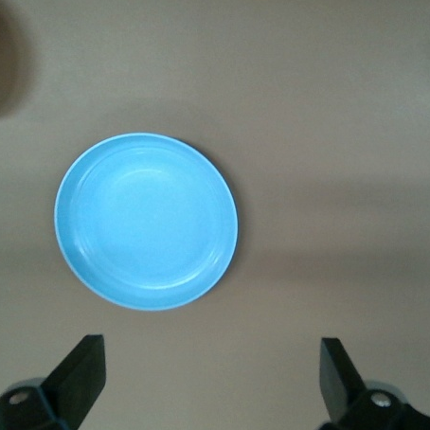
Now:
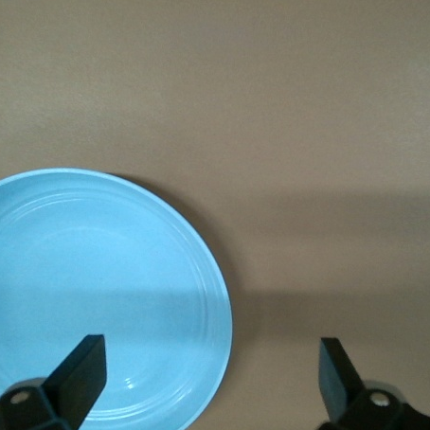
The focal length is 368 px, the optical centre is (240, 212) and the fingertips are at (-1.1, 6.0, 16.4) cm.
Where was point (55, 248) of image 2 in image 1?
[131, 181]
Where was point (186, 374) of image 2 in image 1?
[202, 267]
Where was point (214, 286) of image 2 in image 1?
[229, 213]
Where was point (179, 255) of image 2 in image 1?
[208, 190]
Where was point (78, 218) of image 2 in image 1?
[145, 163]
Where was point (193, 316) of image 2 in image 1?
[215, 231]
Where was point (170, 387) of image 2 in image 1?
[196, 274]
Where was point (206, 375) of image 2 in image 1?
[214, 269]
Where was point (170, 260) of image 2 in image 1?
[202, 193]
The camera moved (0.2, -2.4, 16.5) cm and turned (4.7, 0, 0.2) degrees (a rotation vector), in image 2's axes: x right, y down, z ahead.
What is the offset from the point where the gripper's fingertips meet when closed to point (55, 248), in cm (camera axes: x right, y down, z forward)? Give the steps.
Same point in image 1: (131, 181)
Lens distortion: small
Without the rotation = (131, 181) rotated by (-4.7, 0, -0.2) degrees = (131, 212)
Shift in x = 131 - 55 = 76 px
Pixels from centre = 131 - 240 = -109 px
Depth = (focal length × move right - pixels from centre × move ahead) / shift = (368 × 0.2 - (-109) × 16.5) / 76 = (73.6 - (-1798.5)) / 76 = 1872.1 / 76 = 24.6 cm
Right of the camera = (x - centre x) × depth / focal length = (55 - 240) × 24.6 / 368 = -12.4 cm
Down from the camera = (y - centre y) × depth / focal length = (248 - 212) × 24.6 / 368 = 2.4 cm
From the fingertips = (right, down, depth) - fingertips = (-12.4, 2.4, 24.6) - (-1.1, 6.0, 16.4) = (-11.3, -3.6, 8.2) cm
Would closing now pinch that exact spot? no
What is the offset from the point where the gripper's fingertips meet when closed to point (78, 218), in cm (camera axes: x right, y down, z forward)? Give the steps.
Same point in image 1: (145, 163)
Lens distortion: small
Without the rotation = (145, 163) rotated by (-4.7, 0, -0.2) degrees = (146, 194)
Shift in x = 146 - 78 = 68 px
Pixels from centre = 146 - 240 = -94 px
Depth = (focal length × move right - pixels from centre × move ahead) / shift = (368 × 0.2 - (-94) × 16.5) / 68 = (73.6 - (-1551)) / 68 = 1624.6 / 68 = 23.9 cm
Right of the camera = (x - centre x) × depth / focal length = (78 - 240) × 23.9 / 368 = -10.5 cm
Down from the camera = (y - centre y) × depth / focal length = (218 - 212) × 23.9 / 368 = 0.4 cm
From the fingertips = (right, down, depth) - fingertips = (-10.5, 0.4, 23.9) - (-1.1, 6.0, 16.4) = (-9.4, -5.6, 7.5) cm
Would closing now pinch that exact spot? no
